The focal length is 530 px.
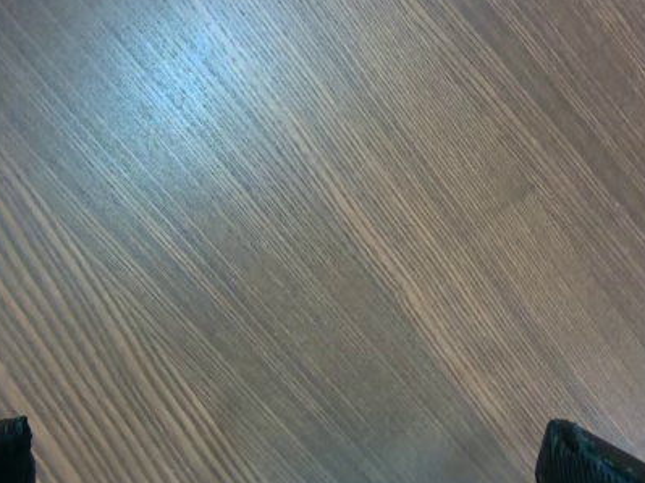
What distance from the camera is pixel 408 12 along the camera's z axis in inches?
11.71

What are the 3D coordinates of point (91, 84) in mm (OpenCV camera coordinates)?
(-124, -84, 275)

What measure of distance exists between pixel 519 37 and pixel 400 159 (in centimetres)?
9.7

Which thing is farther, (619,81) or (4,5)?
(619,81)

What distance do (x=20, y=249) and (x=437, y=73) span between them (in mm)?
247

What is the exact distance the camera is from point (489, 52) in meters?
0.303

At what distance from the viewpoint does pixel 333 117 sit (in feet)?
0.956

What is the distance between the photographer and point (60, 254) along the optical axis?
10.75 inches

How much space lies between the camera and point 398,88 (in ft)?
0.972

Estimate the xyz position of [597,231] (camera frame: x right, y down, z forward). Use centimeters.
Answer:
(15.7, -0.5, 31.0)

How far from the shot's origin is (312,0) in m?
0.291

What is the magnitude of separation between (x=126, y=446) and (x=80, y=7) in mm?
239

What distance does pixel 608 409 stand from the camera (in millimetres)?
310

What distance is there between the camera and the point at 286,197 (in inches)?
11.34

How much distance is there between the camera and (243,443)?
28.5 cm

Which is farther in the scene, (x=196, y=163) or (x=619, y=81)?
(x=619, y=81)

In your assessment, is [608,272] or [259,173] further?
[608,272]

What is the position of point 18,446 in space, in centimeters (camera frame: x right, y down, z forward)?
(-5.3, 3.6, 8.6)

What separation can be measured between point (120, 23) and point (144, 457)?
236mm

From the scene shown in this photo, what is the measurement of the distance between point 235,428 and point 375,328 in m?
0.096

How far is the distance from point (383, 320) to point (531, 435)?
0.110 metres
